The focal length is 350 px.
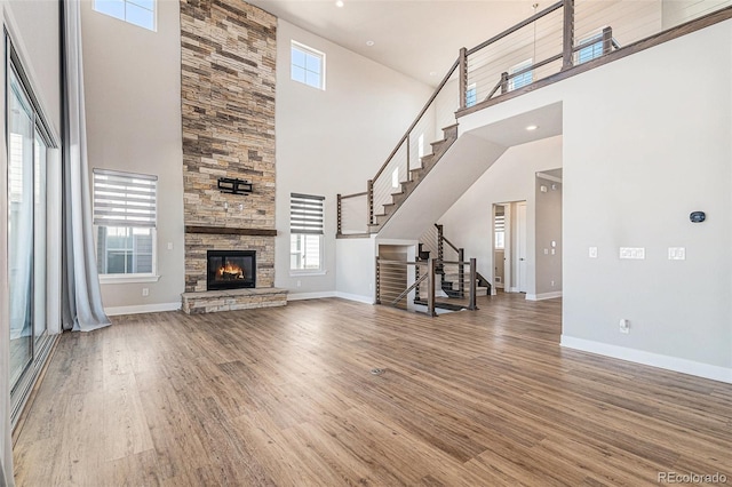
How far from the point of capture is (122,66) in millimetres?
6062

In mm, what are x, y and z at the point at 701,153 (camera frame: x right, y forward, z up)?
(3179, 3318, 850)

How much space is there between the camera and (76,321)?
4961mm

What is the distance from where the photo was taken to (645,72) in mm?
3689

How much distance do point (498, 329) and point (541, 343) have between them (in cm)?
81

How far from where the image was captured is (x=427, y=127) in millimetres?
10961

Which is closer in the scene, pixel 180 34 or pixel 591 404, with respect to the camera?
pixel 591 404

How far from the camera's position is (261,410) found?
101 inches

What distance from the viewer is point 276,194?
773 cm

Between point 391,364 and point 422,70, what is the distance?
9043 millimetres

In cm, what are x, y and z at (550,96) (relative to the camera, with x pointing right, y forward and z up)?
(235, 446, 187)

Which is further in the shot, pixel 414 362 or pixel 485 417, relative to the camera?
pixel 414 362

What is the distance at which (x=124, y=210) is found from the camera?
20.1 ft

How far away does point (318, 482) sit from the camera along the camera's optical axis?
176cm

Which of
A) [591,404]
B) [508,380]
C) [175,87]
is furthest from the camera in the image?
[175,87]

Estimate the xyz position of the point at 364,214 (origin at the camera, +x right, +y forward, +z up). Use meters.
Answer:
(-0.04, 9.13, 0.76)

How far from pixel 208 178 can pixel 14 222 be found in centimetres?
428

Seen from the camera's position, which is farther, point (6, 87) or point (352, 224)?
point (352, 224)

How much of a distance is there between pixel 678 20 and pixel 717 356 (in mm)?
6522

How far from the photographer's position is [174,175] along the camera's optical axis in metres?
6.53

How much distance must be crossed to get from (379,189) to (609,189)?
636 centimetres

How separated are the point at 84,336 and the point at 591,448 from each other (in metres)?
5.66

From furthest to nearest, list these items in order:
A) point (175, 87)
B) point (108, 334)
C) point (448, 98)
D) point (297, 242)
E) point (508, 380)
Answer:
point (448, 98) → point (297, 242) → point (175, 87) → point (108, 334) → point (508, 380)
